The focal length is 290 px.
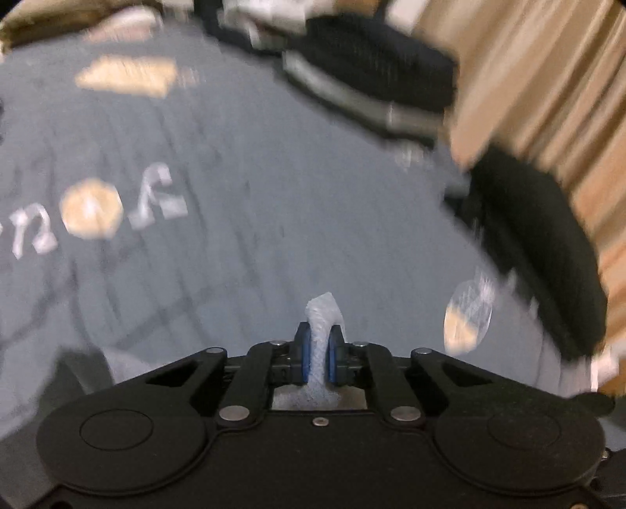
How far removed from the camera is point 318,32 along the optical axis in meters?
0.49

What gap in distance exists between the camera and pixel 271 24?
604mm

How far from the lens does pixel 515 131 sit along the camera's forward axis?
3.290 feet

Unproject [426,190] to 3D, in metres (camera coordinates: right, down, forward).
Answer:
(0.161, -0.102, 0.419)

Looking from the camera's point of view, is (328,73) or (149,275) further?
(328,73)

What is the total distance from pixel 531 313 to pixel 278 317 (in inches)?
13.58

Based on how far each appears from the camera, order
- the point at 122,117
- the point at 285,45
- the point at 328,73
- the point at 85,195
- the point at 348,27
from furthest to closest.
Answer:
the point at 285,45
the point at 328,73
the point at 348,27
the point at 122,117
the point at 85,195

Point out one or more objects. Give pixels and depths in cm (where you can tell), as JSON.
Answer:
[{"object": "grey bedspread", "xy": [274, 196], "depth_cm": 27.8}, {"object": "black garment", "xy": [540, 243], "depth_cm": 33.0}, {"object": "tan curtain", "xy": [548, 78]}, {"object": "pale grey garment", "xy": [322, 313]}]

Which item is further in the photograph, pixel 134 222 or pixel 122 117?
pixel 122 117

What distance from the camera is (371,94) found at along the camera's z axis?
463 millimetres

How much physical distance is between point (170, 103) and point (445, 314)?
0.44 m

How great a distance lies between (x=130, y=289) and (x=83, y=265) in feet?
0.14

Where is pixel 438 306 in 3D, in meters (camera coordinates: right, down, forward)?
(0.113, 0.046, 0.263)

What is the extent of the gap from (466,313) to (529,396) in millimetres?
238

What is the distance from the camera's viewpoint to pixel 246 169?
29.1 cm

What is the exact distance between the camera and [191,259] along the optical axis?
0.650ft

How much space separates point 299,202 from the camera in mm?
286

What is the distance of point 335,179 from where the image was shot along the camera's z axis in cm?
33.7
